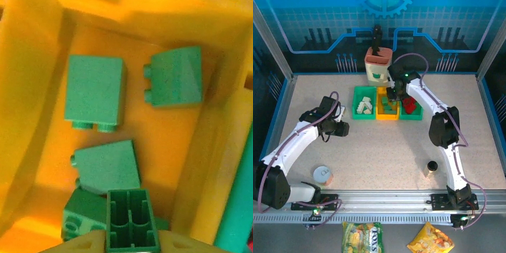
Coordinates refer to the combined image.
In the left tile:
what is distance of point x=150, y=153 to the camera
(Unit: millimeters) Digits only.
190
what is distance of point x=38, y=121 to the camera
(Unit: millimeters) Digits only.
183
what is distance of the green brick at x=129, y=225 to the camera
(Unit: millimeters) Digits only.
88
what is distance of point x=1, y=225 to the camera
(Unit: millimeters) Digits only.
168
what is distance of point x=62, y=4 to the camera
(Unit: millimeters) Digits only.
162
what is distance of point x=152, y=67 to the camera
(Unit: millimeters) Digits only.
172
